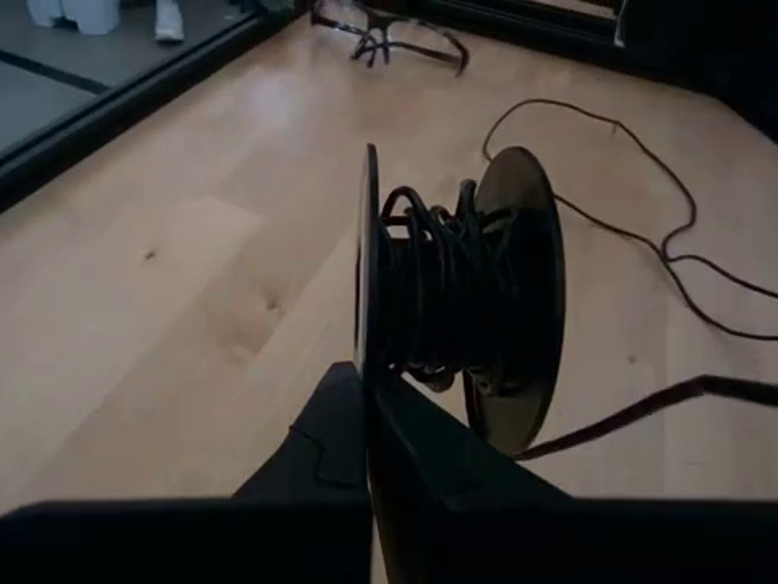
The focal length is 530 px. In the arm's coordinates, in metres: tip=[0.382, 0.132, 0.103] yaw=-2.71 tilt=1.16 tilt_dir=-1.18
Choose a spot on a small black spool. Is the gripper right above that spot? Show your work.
Small black spool: at (461, 292)
Where the gripper would land: (366, 387)
Gap right in the picture: about 0.019 m
Gap up in the picture: about 0.015 m
Picture right, in the arm's axes = (cos(yaw), sin(yaw)) = (cos(-2.71), sin(-2.71)) = (-0.908, -0.418)
Picture up, in the arm's axes = (-sin(yaw), cos(yaw)) = (0.418, -0.908)
Move = gap right * picture right + gap up * picture up = 0.019 * (-0.908, -0.418) + 0.015 * (0.418, -0.908) = (-0.011, -0.022) m
New position = tip + move = (0.382, 0.132) + (-0.011, -0.022) = (0.371, 0.110) m
Length of the move = sqrt((-0.011)^2 + (-0.022)^2) = 0.025 m
Lined up (within 0.02 m)? 0.025 >= 0.02, so no
